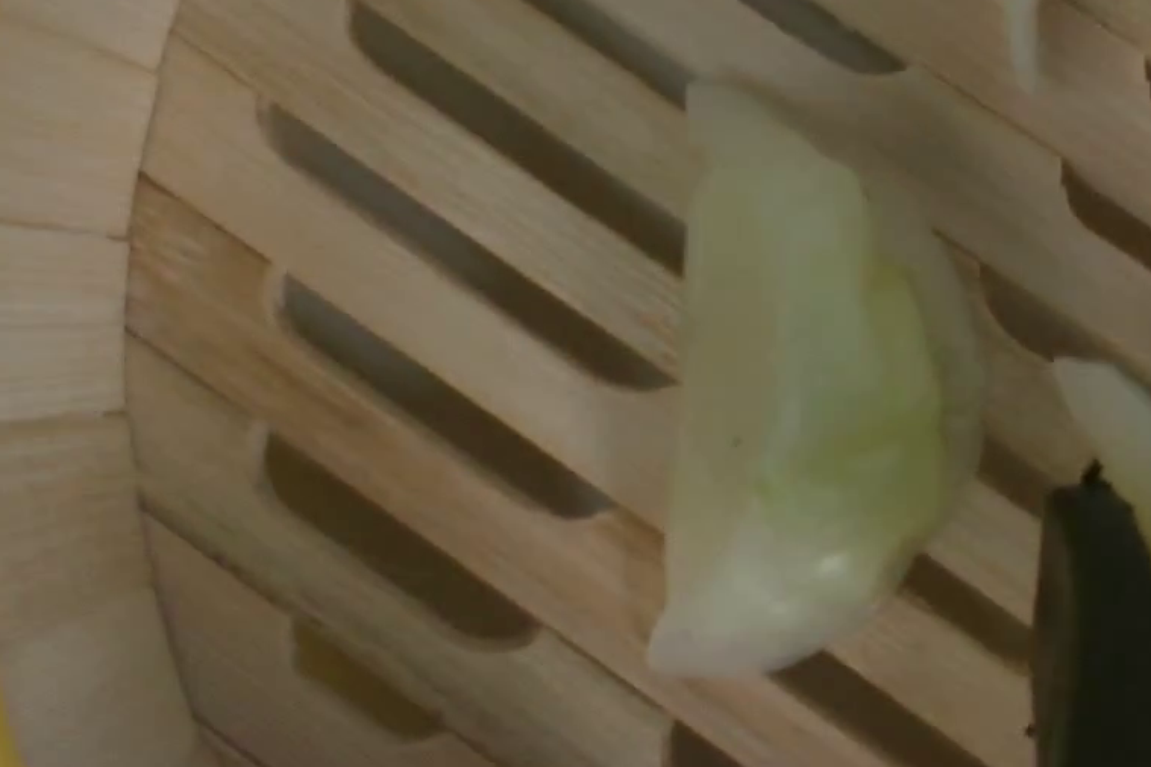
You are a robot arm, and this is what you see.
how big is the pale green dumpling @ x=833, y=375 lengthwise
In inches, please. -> about 2 in
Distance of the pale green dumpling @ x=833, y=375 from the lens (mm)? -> about 121 mm
